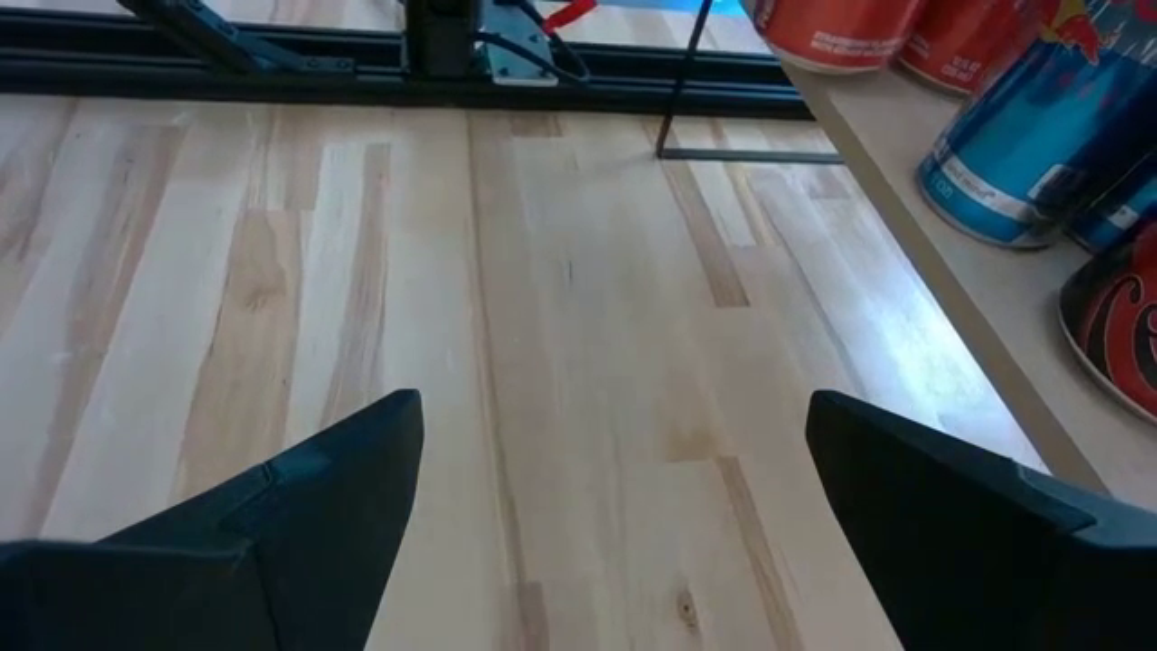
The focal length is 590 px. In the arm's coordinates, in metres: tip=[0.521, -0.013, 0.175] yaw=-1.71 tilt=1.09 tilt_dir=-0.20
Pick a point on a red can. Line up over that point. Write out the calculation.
Red can: pixel (969, 29)
Where the gripper would land: (550, 645)
Error right in the image ~ 0.155 m
Error up in the image ~ 0.193 m
Image right, in the arm's axes = (cos(yaw), sin(yaw)) = (cos(-1.71), sin(-1.71)) = (-0.139, -0.990)
Image up, in the arm's axes = (-sin(yaw), cos(yaw)) = (0.990, -0.139)
Move = error right * image right + error up * image up = 0.155 * (-0.139, -0.990) + 0.193 * (0.990, -0.139) = (0.170, -0.180) m
New position = tip + move = (0.521, -0.013) + (0.170, -0.180) = (0.691, -0.193) m
Distance to move = sqrt(0.170**2 + (-0.180)**2) = 0.248 m
Lined up before moving (within 0.02 m)? 0.248 >= 0.02, so no
